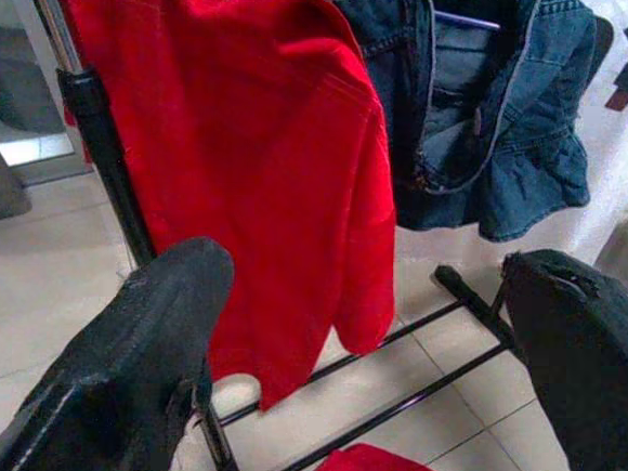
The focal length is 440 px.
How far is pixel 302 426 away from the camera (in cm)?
85.0

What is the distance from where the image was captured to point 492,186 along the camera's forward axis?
0.502 meters

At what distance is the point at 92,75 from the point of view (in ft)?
1.100

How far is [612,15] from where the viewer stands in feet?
1.616

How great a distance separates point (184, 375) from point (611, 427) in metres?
0.068

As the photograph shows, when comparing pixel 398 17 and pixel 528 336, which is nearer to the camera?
pixel 528 336

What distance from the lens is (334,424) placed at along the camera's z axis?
85.2 centimetres

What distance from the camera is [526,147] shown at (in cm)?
47.9

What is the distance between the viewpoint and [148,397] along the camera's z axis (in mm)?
65

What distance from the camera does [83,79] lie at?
33.2 centimetres

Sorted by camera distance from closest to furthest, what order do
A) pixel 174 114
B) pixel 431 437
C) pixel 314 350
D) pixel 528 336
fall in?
pixel 528 336 → pixel 174 114 → pixel 314 350 → pixel 431 437

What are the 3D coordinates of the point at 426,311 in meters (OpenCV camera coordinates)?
(0.267, 0.181, 1.035)

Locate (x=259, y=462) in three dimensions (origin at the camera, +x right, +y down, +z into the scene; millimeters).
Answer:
(-100, 416, 804)

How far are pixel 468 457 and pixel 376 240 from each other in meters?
0.659

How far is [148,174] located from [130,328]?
1.263 ft

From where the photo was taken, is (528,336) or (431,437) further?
(431,437)

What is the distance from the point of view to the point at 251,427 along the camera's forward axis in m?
0.848

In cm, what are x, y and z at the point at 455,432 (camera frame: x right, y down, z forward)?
(27.5, 38.4, 84.4)

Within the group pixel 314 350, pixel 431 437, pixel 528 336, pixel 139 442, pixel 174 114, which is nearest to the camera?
pixel 139 442

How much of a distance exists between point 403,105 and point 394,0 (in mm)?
98

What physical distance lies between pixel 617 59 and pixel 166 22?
52.9 cm

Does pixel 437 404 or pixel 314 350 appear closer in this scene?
pixel 314 350

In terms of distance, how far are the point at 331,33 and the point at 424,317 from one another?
850 millimetres
